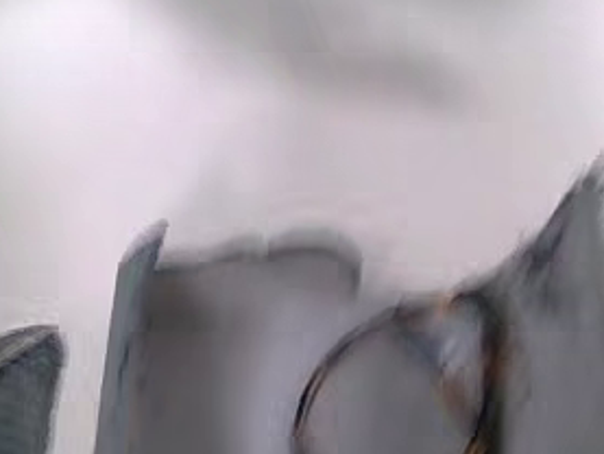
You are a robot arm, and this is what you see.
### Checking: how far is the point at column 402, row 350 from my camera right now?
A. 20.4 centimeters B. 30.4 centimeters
A. 20.4 centimeters

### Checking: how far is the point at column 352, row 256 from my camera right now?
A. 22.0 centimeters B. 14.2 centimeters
A. 22.0 centimeters

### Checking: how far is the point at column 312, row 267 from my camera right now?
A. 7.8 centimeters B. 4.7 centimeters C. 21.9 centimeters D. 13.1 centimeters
C. 21.9 centimeters

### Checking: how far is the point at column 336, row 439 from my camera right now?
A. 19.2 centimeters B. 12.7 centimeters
A. 19.2 centimeters

